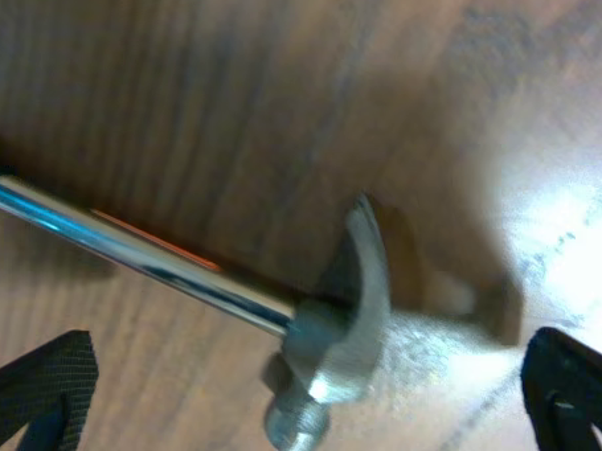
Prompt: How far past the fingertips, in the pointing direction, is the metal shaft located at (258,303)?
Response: 1.3 centimetres

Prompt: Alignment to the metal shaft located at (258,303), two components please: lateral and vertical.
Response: 0.6 centimetres left, then 0.8 centimetres up

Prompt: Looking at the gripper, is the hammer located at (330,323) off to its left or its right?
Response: right

